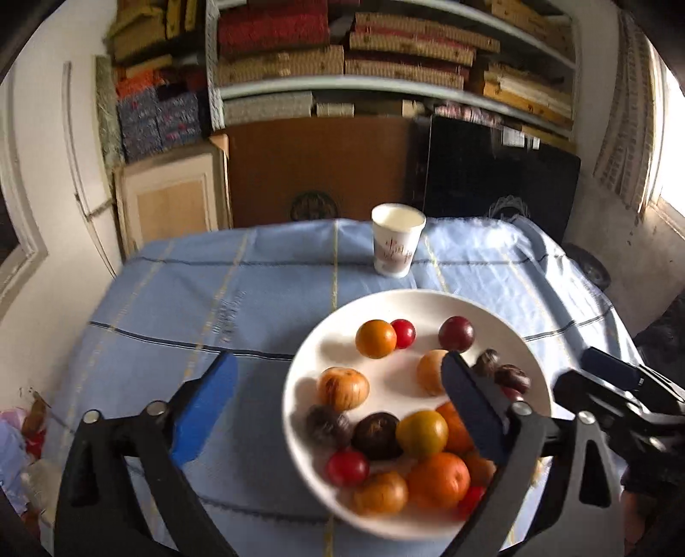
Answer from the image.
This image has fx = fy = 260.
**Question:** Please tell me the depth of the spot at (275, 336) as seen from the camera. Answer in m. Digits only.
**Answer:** 0.289

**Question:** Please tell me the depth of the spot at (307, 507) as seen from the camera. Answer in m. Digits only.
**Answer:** 0.152

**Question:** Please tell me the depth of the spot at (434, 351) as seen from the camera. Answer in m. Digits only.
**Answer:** 0.233

